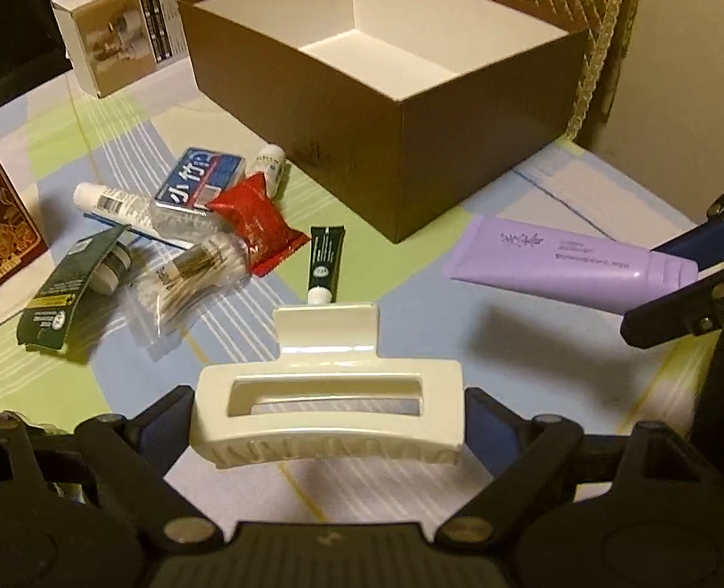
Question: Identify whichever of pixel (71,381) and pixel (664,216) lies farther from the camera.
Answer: pixel (664,216)

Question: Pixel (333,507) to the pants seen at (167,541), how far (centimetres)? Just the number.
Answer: not visible

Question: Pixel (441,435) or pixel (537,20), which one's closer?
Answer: pixel (441,435)

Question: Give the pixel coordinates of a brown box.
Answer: (405,140)

